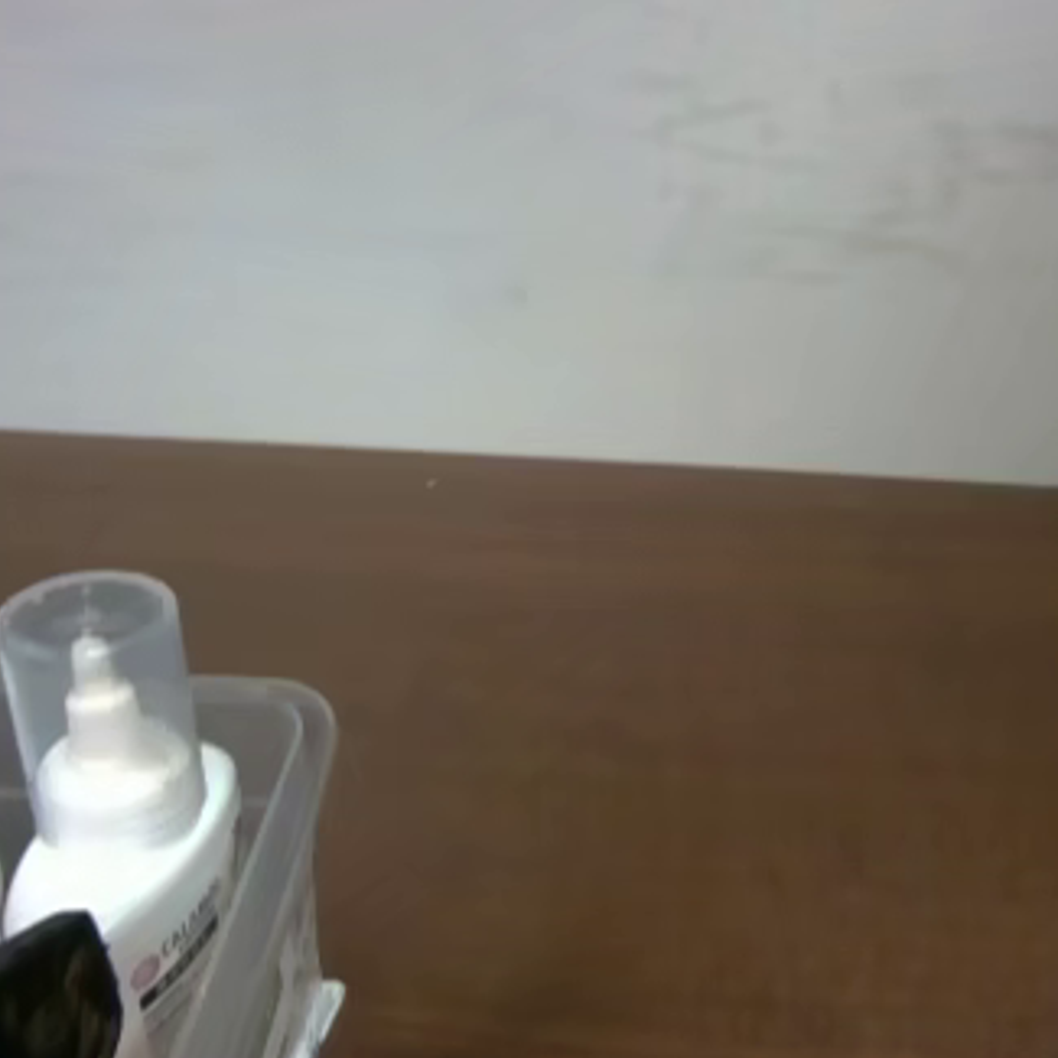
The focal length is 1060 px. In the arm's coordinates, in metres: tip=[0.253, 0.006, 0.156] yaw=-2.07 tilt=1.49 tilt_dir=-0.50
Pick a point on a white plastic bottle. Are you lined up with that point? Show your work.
White plastic bottle: pixel (128, 861)
Where the gripper would land if lowered straight down: below the picture
Gap right in the picture ≈ -0.088 m
Gap up in the picture ≈ 0.078 m
Picture right, in the arm's axes = (cos(yaw), sin(yaw)) = (cos(-2.07), sin(-2.07)) = (-0.479, -0.878)
Picture up, in the arm's axes = (-sin(yaw), cos(yaw)) = (0.878, -0.479)
Move = gap right · picture right + gap up · picture up = -0.088 · (-0.479, -0.878) + 0.078 · (0.878, -0.479) = (0.111, 0.040) m
Target = tip + move = (0.253, 0.006) + (0.111, 0.040) = (0.364, 0.046) m
Distance to move = √(0.111² + 0.040²) = 0.118 m
Lined up (within 0.02 m)? 0.118 ≥ 0.02, so no
